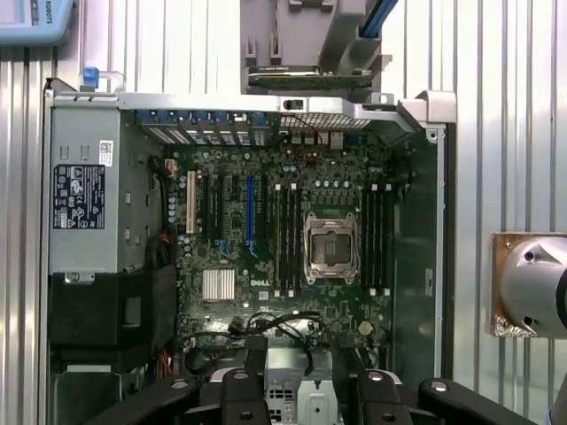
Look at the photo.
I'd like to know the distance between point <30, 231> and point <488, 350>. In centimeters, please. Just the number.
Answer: 70.9
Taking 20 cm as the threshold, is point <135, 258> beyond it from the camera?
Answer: Yes.
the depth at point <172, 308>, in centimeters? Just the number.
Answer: 45.1
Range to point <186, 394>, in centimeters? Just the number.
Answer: 8.6
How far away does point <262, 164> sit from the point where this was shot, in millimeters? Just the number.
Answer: 500
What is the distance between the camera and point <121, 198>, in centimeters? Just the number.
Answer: 35.7
